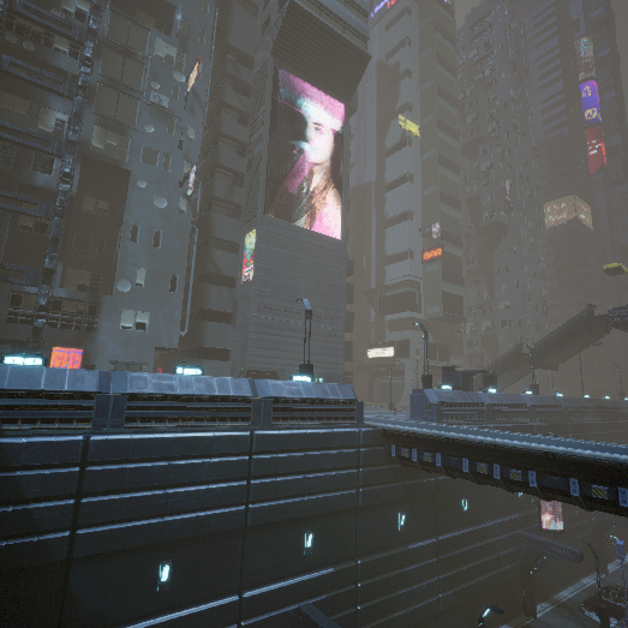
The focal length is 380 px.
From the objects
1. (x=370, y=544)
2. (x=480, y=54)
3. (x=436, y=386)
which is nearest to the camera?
(x=370, y=544)

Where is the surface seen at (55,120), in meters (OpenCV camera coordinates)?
(-16.60, -12.41, 24.27)

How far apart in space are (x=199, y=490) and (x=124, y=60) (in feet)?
96.9

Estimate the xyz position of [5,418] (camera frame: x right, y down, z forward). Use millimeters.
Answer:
(-9567, 3238, 11711)

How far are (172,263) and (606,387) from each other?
84.3 m

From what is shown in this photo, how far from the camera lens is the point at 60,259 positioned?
968 inches

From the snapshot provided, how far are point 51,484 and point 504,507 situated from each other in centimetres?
2661

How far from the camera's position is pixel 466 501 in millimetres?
23630

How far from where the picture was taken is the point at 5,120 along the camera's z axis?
74.0 ft

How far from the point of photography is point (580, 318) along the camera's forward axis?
118 ft

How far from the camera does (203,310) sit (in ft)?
99.8

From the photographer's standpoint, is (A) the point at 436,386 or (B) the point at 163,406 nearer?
(B) the point at 163,406

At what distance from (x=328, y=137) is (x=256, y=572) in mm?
39234

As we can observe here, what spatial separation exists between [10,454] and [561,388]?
90.5 metres

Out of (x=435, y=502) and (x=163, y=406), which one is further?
(x=435, y=502)

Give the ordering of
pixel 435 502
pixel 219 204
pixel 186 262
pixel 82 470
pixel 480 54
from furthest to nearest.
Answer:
pixel 480 54
pixel 219 204
pixel 186 262
pixel 435 502
pixel 82 470

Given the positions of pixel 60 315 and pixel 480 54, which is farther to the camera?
pixel 480 54

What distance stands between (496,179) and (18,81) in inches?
2533

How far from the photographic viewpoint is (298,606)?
15927mm

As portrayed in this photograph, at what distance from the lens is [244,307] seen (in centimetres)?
3020

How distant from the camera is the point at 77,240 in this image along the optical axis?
28.1m

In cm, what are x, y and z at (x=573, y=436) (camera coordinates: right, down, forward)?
(2202, 1042, 3321)

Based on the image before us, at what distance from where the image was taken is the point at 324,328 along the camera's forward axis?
108ft
